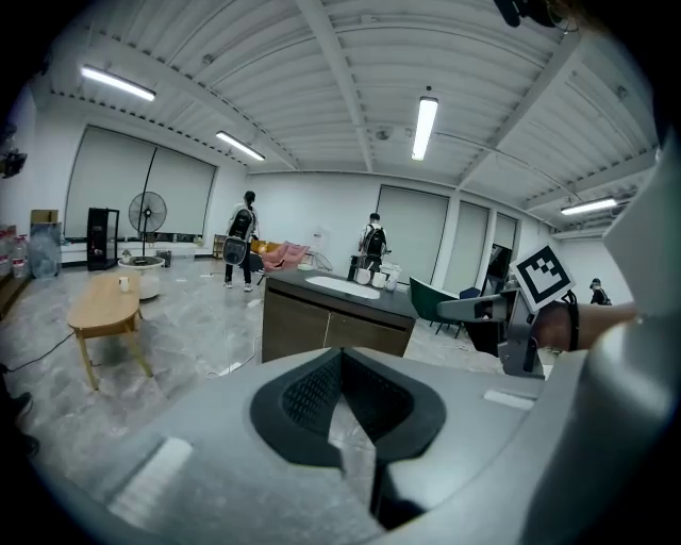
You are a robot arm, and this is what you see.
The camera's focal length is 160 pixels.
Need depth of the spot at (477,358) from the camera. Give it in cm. Along the camera's viewing axis, the spot at (477,358) is 157.9cm out.
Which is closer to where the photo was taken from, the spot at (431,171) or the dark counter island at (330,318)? Of the spot at (431,171) and the dark counter island at (330,318), the camera is closer to the dark counter island at (330,318).
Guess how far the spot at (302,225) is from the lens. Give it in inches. The distance from the camera to the spot at (302,225) is 153.1in.
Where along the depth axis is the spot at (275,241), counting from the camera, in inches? Measured from the camera, the spot at (275,241) is 161.6in away.
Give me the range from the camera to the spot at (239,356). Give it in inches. The spot at (239,356) is at a depth of 42.6in.
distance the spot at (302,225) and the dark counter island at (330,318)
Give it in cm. A straight line from the spot at (302,225) to the dark counter island at (330,318) would be 353.5cm long.
